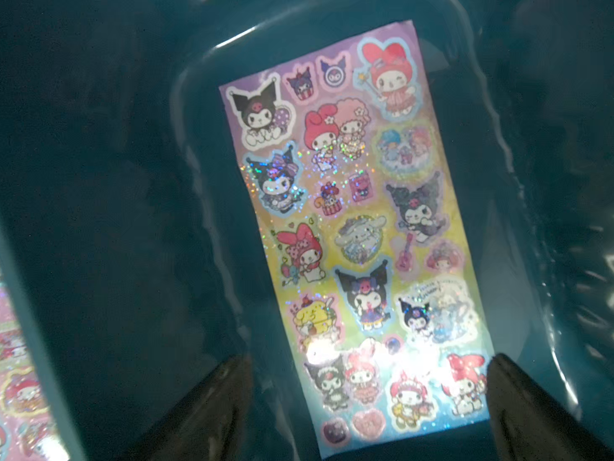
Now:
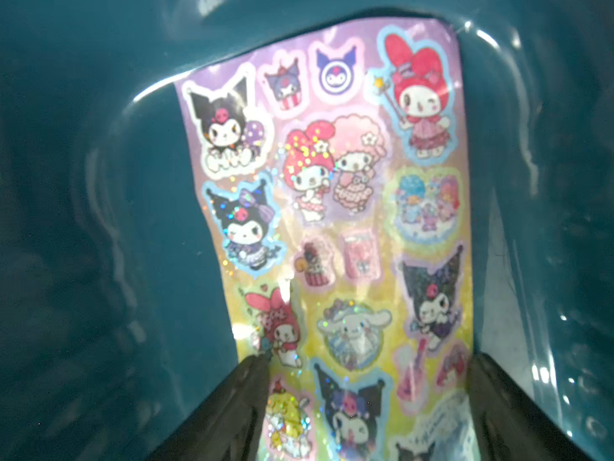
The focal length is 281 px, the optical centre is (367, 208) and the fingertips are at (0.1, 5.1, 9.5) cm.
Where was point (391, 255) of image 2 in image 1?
[381, 182]
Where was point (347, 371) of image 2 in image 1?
[360, 265]
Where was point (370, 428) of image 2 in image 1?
[381, 295]
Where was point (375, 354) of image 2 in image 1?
[379, 245]
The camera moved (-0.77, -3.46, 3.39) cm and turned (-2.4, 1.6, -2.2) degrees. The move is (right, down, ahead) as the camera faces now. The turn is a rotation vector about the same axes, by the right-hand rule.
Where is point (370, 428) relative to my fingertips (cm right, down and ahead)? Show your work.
Same point in image 1: (381, 295)
Lens distortion: small
Corrected for the turn = (381, 295) rotated by (2.4, -1.6, 2.2) degrees = (370, 283)
Disparity in y = 283 − 428 = -145 px
Pixels from centre = 283 − 208 = 75 px
Depth = (focal length × move down − pixels from centre × move ahead) ÷ disparity = (281 × (-3.46) − 75 × 3.39) ÷ (-145) = (-972.26 − 254.25) ÷ (-145) = -1226.51 ÷ (-145) = 8.5 cm
Right of the camera ≈ 0.1 cm
Down from the camera ≈ 6.2 cm
Offset = (right, down, depth) − fingertips = (0.1, 6.2, 8.5) − (0.1, 5.1, 9.5) = (0.0, 1.1, -1.0) cm
Is that point where the fingertips would close? yes
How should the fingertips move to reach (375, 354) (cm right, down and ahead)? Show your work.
Same point in image 1: (379, 245)
Lens distortion: small
Corrected for the turn = (379, 245) rotated by (2.4, -1.6, 2.2) degrees = (370, 233)
Disparity in y = 233 − 354 = -121 px
Pixels from centre = 233 − 208 = 25 px
Depth = (focal length × move down − pixels from centre × move ahead) ÷ disparity = (281 × (-3.46) − 25 × 3.39) ÷ (-121) = (-972.26 − 84.75) ÷ (-121) = -1057.01 ÷ (-121) = 8.7 cm
Right of the camera ≈ 0.3 cm
Down from the camera ≈ 4.3 cm
Offset = (right, down, depth) − fingertips = (0.3, 4.3, 8.7) − (0.1, 5.1, 9.5) = (0.2, -0.8, -0.8) cm
Is that point where the fingertips would close? maybe
